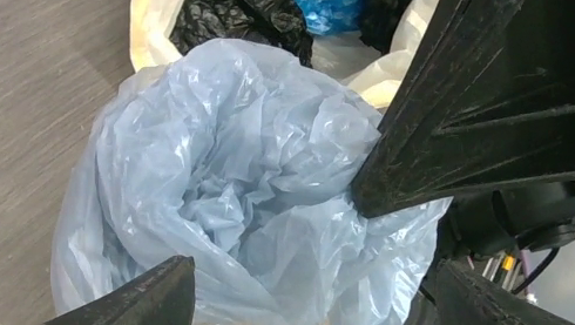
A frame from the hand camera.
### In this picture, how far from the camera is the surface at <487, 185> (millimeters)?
156 mm

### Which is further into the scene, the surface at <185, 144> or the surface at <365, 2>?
the surface at <365, 2>

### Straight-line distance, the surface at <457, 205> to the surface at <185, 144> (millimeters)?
395 mm

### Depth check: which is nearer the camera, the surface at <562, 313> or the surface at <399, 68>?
the surface at <399, 68>

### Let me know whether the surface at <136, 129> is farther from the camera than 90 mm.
yes

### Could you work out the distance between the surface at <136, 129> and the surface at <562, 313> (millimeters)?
547 mm

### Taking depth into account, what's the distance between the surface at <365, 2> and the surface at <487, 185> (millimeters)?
396 mm

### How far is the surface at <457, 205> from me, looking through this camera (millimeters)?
507 mm

